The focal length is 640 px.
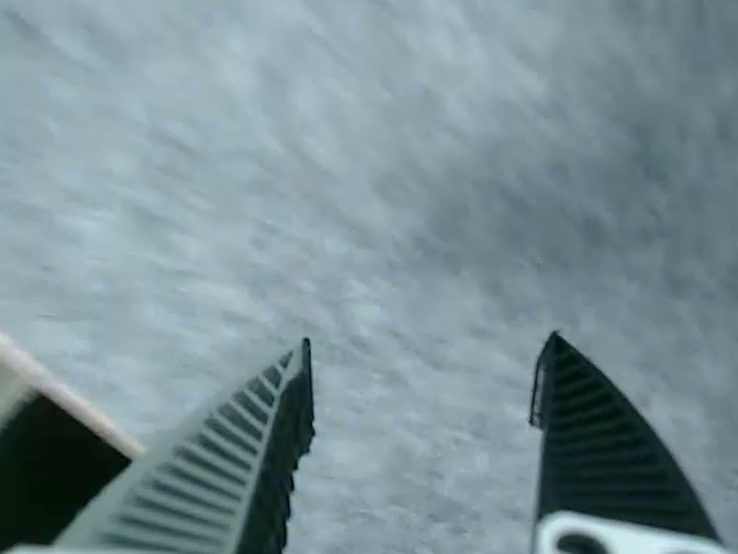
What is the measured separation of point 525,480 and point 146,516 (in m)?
0.160

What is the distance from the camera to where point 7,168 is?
0.178 metres

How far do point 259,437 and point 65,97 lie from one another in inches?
4.70

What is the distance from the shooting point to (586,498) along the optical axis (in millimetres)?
85

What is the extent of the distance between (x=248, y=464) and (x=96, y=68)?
12.1 cm

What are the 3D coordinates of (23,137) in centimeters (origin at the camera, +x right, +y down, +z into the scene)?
(-9.5, -3.8, 17.4)

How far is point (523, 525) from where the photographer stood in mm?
226

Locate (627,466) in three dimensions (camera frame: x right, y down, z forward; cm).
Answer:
(3.6, 2.6, 9.0)

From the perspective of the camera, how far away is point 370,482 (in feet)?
0.725

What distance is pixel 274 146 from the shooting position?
0.171 m

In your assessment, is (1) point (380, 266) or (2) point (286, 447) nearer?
(2) point (286, 447)

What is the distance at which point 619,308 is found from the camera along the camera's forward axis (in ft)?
0.612

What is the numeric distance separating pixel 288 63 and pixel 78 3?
0.055m

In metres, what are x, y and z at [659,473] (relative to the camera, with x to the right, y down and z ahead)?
(0.039, 0.026, 0.088)

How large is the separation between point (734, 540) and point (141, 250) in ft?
0.721

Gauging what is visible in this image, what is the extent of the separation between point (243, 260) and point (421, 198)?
0.055 metres

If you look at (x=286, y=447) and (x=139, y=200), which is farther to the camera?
(x=139, y=200)

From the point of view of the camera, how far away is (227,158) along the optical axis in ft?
0.568

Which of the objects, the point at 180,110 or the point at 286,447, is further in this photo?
the point at 180,110

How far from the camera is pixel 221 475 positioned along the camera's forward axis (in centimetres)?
9.1

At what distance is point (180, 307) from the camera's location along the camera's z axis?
0.195 m
